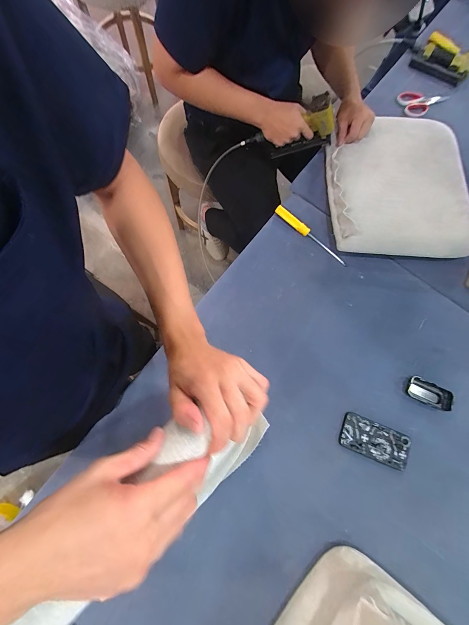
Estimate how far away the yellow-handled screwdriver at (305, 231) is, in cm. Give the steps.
Edge pixels: (276, 208), (345, 264)
Physical span across the line of sight ≈ 24.4 cm
Apparent span = sqrt((345 - 276)^2 + (264 - 208)^2) = 89 px
Focal length ≈ 270 px
Depth = focal length * physical span / apparent span = 270 * 24.4 / 89 = 74.0 cm
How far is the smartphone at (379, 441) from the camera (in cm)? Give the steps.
Edge pixels: (341, 426), (408, 455)
Physical span across the line of sight ≈ 17.1 cm
Apparent span = sqrt((408 - 341)^2 + (455 - 426)^2) = 73 px
Depth = focal length * physical span / apparent span = 270 * 17.1 / 73 = 63.2 cm
